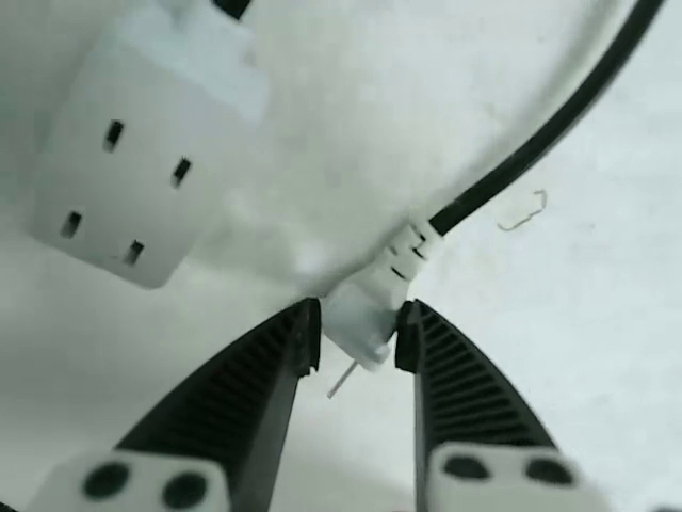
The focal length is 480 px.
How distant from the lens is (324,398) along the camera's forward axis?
0.17 metres

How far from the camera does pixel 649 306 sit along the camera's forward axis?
145 millimetres

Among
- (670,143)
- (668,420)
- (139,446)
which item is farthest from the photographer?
(668,420)

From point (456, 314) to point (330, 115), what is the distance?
72mm

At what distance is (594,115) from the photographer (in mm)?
109

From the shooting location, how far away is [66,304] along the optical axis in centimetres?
15.0

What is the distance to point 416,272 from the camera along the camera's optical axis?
0.13 m

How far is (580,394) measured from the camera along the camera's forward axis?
0.17 metres

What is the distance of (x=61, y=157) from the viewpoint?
0.09 m

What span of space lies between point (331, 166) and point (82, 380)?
0.12m

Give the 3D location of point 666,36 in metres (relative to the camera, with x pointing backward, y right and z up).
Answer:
(-0.098, 0.068, 0.044)

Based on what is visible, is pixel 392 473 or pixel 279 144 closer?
pixel 279 144

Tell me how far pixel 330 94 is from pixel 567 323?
10.1 centimetres

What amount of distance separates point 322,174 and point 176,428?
0.07 metres

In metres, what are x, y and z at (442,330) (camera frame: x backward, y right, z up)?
(-0.115, 0.025, -0.019)

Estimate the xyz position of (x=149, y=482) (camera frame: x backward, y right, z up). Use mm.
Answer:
(-71, -27, -34)

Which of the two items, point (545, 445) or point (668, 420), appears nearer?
point (545, 445)

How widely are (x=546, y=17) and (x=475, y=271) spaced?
0.07 meters

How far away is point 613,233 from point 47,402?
19.5 cm

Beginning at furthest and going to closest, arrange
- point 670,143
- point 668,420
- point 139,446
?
point 668,420 > point 670,143 > point 139,446

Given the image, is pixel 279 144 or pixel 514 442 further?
pixel 279 144

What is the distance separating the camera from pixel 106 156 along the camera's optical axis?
8.9cm

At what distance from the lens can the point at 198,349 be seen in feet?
0.54
